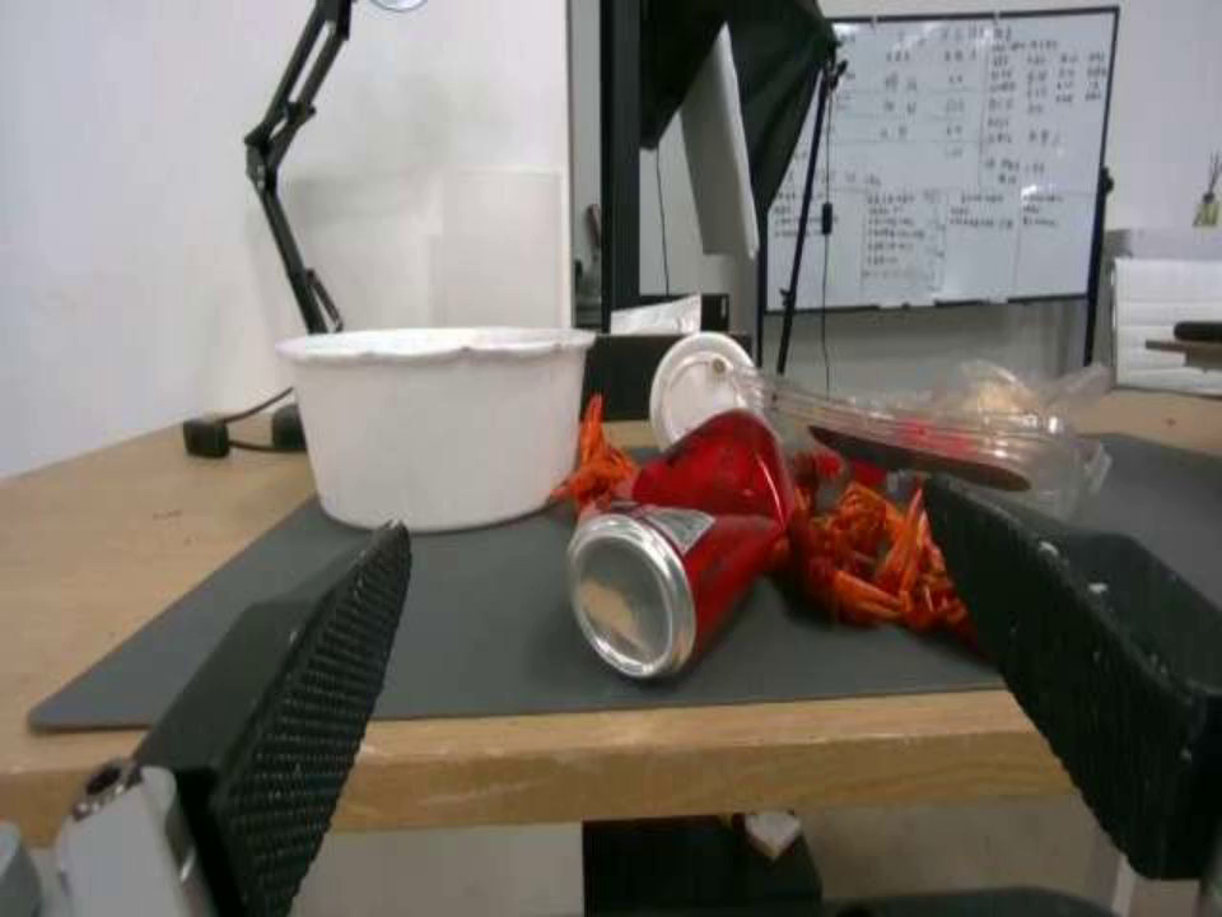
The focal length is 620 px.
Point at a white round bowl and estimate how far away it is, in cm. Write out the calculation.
Position in the image: (439, 428)
Edge pixels: (306, 431), (577, 427)
Size in pixels = √((577 − 306)² + (431 − 427)²) = 271 px
Real size ≈ 18.1 cm
Distance from the camera = focal length × real size / size in pixels = 620 × 18.1 / 271 = 41.4 cm
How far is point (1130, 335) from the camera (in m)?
1.69
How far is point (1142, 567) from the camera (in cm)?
8.1
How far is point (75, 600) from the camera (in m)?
0.34
